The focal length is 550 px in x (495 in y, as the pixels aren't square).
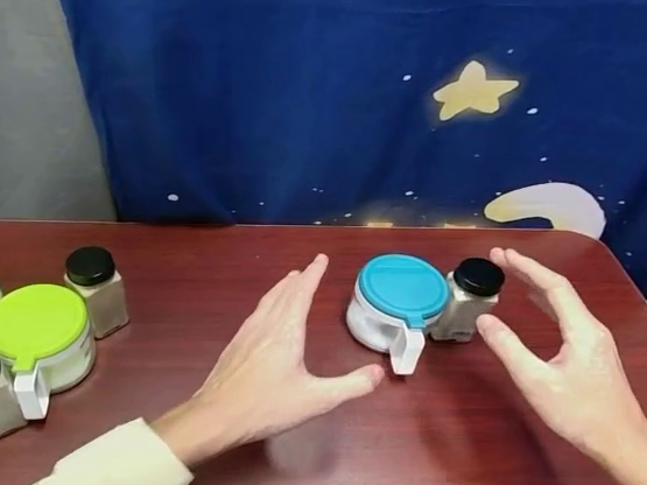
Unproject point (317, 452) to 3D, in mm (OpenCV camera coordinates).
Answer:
(-7, 203, 486)

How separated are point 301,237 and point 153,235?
0.181 metres

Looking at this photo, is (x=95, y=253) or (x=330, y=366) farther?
(x=330, y=366)

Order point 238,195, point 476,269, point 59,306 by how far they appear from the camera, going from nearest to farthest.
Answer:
point 59,306, point 476,269, point 238,195

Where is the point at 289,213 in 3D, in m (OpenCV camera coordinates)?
(-0.042, -0.040, 0.678)

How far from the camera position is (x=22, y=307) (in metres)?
0.441

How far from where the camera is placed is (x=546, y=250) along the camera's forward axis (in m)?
0.739

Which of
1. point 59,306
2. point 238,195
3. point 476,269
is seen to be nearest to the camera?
point 59,306

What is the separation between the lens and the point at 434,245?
0.704 meters

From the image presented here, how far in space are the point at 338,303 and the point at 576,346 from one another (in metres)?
0.255

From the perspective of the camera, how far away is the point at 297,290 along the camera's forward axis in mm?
420

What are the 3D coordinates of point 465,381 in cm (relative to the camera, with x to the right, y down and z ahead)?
(13.4, 14.8, 55.9)

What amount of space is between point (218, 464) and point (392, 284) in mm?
238

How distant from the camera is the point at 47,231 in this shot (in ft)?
1.979

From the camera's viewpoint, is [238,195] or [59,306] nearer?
[59,306]

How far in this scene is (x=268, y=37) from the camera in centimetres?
47.8

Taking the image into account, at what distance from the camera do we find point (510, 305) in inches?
21.46

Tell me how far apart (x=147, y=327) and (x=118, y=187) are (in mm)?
182

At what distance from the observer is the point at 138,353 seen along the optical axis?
0.519 m

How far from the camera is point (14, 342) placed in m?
0.416

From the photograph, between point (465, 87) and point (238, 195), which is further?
point (238, 195)

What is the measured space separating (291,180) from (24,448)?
15.58 inches

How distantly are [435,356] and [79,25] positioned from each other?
477 mm
